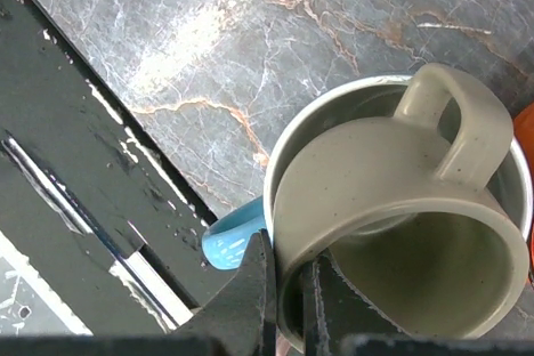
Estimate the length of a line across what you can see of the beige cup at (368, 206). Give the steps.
True size ≈ 5.7 cm
Edges: (272, 214), (493, 197)
Size in pixels = √((493 − 272)² + (214 − 197)²) = 222 px
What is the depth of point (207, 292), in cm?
29.7
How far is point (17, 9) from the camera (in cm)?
26.4
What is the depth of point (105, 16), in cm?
25.7
